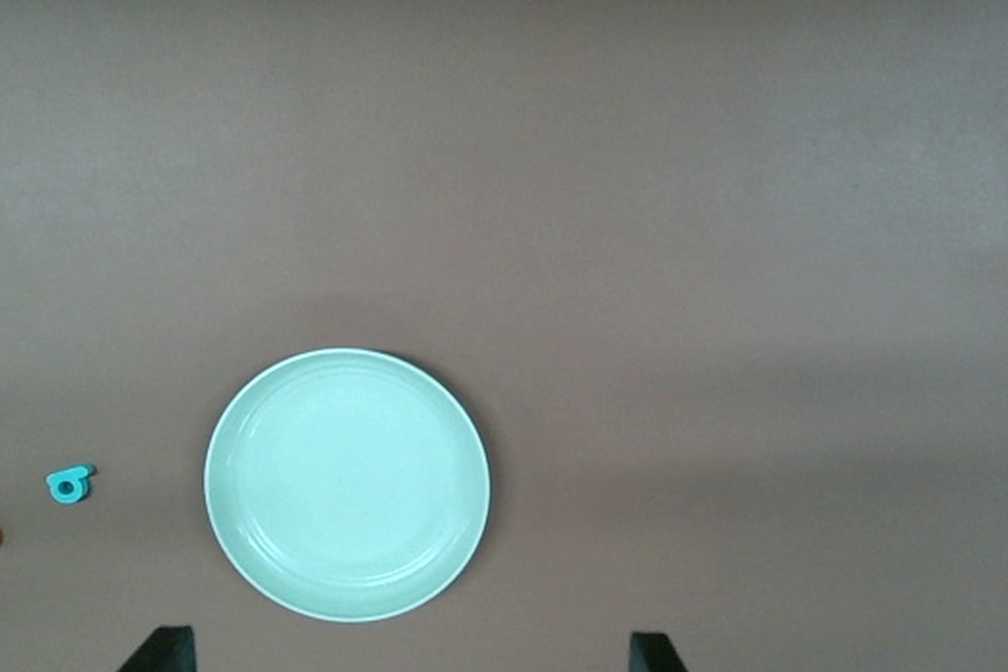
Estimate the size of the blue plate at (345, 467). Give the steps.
Actual size: about 19.9 cm
Opposite edges: (220, 421), (475, 549)
Size in the image = sqrt((475 - 220)^2 + (549 - 421)^2) = 285 px
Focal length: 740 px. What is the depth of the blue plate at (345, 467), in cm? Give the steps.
Depth = focal length * actual size / size in the image = 740 * 19.9 / 285 = 51.7 cm
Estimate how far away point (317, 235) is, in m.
0.508
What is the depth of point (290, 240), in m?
0.508
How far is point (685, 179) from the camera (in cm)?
49.7
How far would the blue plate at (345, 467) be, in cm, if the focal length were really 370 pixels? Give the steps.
Depth = focal length * actual size / size in the image = 370 * 19.9 / 285 = 25.8 cm
